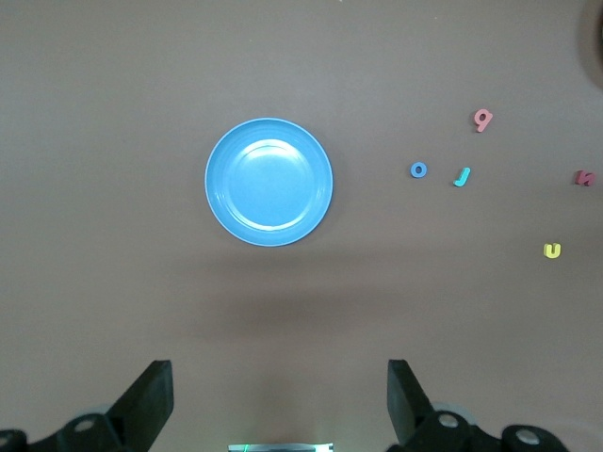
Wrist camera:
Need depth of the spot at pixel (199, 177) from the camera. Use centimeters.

58.2 cm

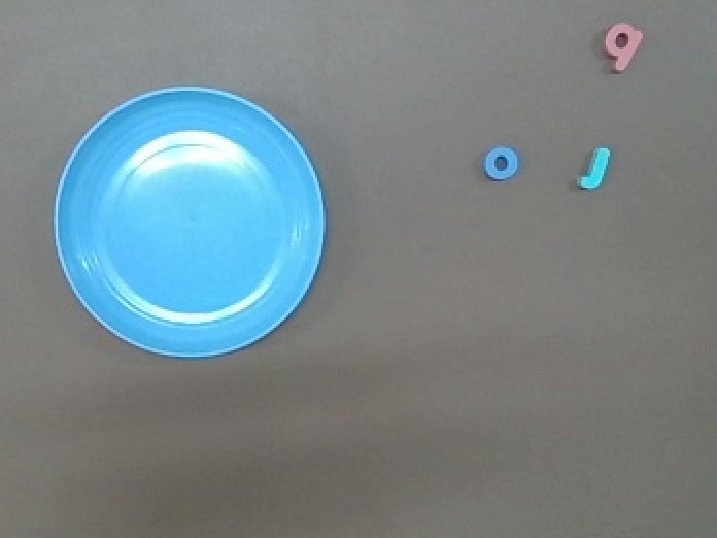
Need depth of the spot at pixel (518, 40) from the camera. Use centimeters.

61.6 cm

